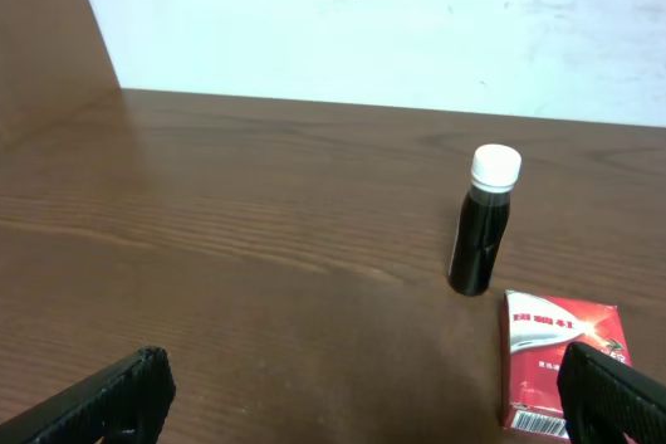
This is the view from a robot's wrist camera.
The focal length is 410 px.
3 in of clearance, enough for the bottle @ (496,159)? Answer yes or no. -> Yes
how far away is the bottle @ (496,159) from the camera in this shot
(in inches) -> Somewhere near 10.0 in.
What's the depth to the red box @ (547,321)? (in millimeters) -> That's 257 mm.
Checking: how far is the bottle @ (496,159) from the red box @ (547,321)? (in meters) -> About 0.107 m apart.
